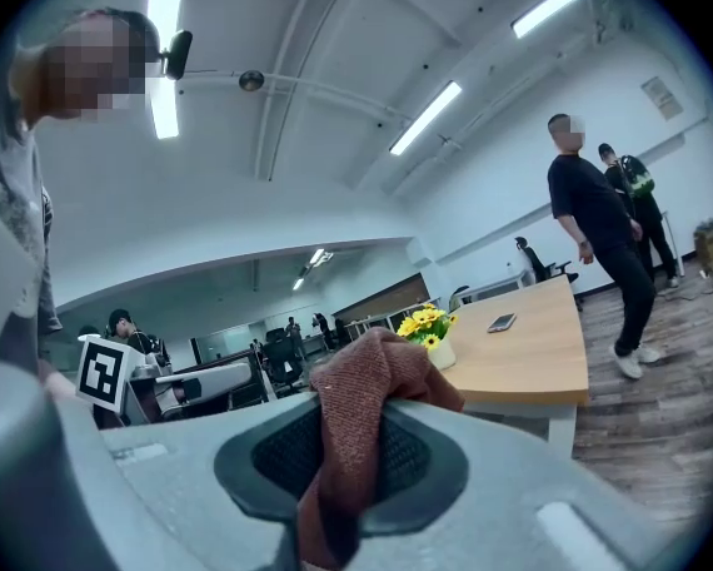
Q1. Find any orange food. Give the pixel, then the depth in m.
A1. Not in the image.

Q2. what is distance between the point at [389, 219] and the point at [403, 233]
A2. 0.38 m.

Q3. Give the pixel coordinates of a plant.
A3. [430, 329]

